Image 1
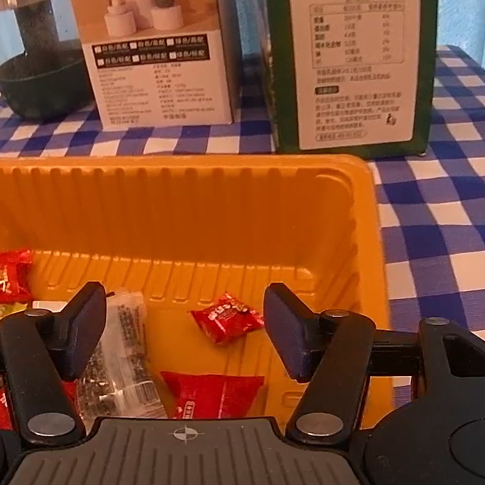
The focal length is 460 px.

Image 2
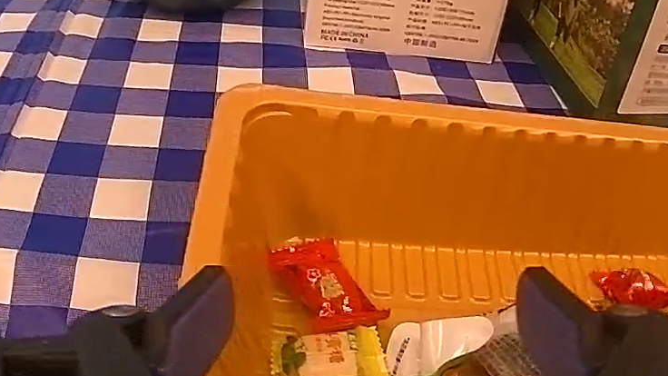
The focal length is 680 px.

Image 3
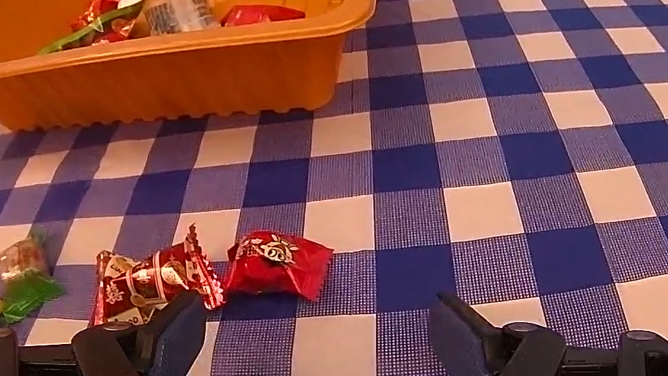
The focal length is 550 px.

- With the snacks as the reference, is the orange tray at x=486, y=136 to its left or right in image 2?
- Right
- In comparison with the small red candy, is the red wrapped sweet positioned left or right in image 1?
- Left
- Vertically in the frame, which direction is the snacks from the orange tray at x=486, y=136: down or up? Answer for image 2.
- Down
